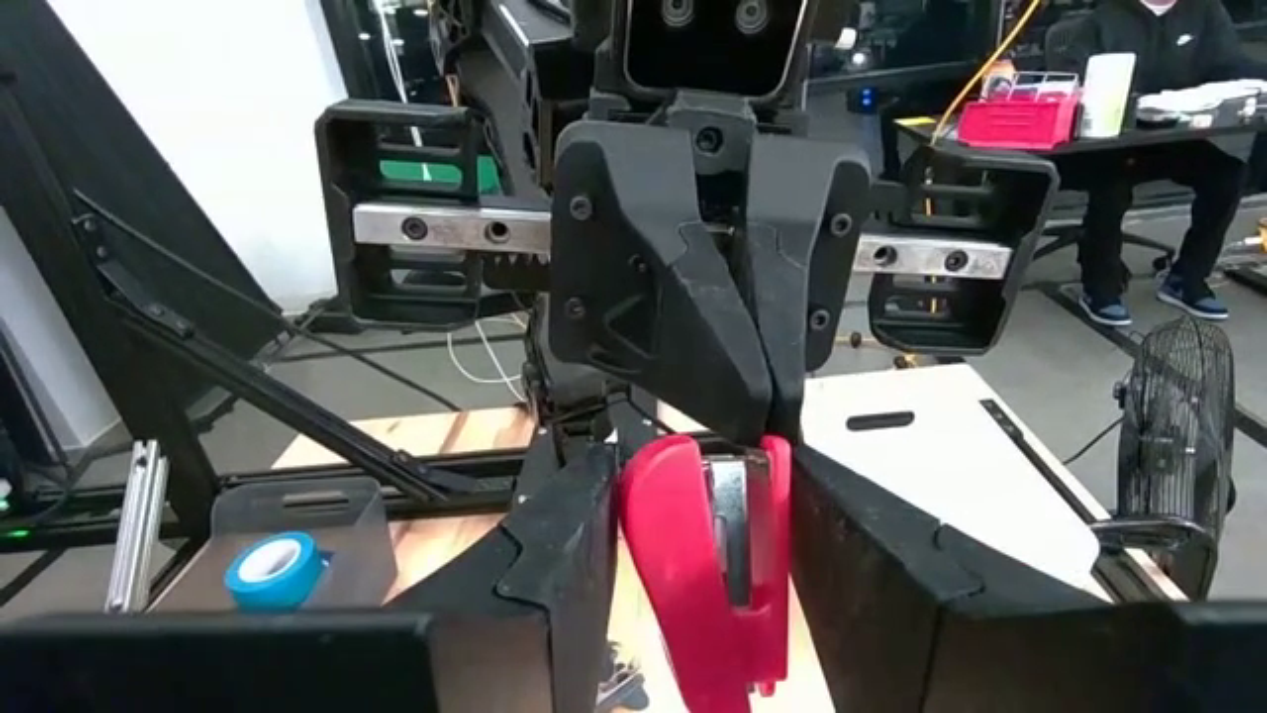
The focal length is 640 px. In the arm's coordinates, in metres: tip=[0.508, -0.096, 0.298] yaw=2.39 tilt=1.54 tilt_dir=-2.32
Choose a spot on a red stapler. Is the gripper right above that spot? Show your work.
Red stapler: pixel (703, 557)
Spot straight below the gripper: (707, 463)
Offset right in the picture ~ -0.002 m
Offset up in the picture ~ -0.018 m
Picture right, in the arm's axes = (cos(yaw), sin(yaw)) = (cos(2.39), sin(2.39)) = (-0.731, 0.683)
Picture up, in the arm's axes = (-sin(yaw), cos(yaw)) = (-0.683, -0.731)
Move = offset right * picture right + offset up * picture up = -0.002 * (-0.731, 0.683) + (-0.018) * (-0.683, -0.731) = (0.014, 0.012) m
Goal = tip + move = (0.508, -0.096) + (0.014, 0.012) = (0.522, -0.084) m
Distance to move = sqrt(0.014**2 + 0.012**2) = 0.018 m
Lined up (within 0.02 m)? 0.018 < 0.02, so yes
